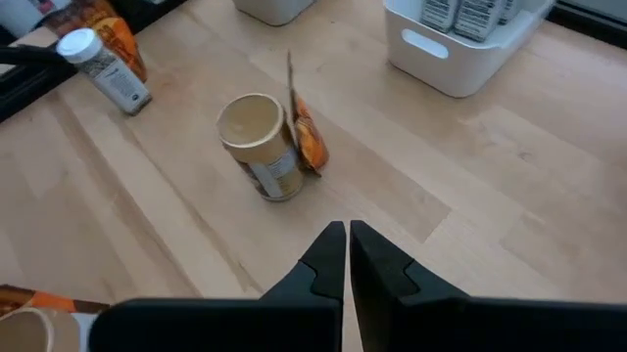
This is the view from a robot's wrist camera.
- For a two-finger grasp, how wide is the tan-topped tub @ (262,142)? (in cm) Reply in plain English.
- A gripper closing on the tan-topped tub @ (262,142) needs an opening of about 5 centimeters.
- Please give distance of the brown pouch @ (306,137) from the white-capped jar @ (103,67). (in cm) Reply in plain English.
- The straight-line distance between the brown pouch @ (306,137) and the white-capped jar @ (103,67) is 28 centimeters.
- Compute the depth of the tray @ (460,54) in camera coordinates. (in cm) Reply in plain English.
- The distance between the lens and the tray @ (460,54) is 32 centimeters.
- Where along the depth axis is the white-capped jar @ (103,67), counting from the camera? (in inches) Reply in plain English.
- Relative to the camera, the white-capped jar @ (103,67) sits at a depth of 15 inches.
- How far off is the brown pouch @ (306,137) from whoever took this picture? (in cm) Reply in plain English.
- From the viewpoint of this photo, the brown pouch @ (306,137) is 30 centimeters away.
